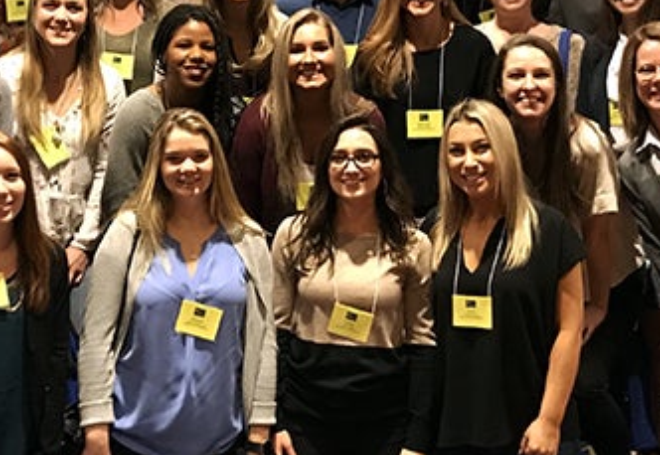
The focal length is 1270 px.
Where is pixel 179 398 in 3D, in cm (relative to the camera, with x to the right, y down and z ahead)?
(-34, 39, 288)

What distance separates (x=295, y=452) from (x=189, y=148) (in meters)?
0.77

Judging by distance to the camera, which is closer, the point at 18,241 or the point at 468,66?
the point at 18,241

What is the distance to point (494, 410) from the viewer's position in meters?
2.99

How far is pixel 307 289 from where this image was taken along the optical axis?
300 centimetres

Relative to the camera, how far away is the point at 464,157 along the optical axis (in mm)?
2956

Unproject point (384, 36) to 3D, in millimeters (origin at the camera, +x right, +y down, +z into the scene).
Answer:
(144, -506, 3353)

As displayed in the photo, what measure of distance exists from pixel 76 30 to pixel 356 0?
898 millimetres

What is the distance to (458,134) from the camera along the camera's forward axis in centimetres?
297

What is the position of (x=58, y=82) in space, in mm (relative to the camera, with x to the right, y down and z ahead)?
(-707, -378, 3259)

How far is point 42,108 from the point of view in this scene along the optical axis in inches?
126

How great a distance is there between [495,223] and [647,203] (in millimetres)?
477

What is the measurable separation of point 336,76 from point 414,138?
32 centimetres

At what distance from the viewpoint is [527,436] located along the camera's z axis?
9.74 ft

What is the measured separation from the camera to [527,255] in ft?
9.78

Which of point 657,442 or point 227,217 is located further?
point 657,442

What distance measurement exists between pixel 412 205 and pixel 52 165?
0.91m

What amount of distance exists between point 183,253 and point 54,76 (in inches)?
25.9

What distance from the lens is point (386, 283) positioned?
117 inches

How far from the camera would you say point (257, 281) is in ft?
9.73
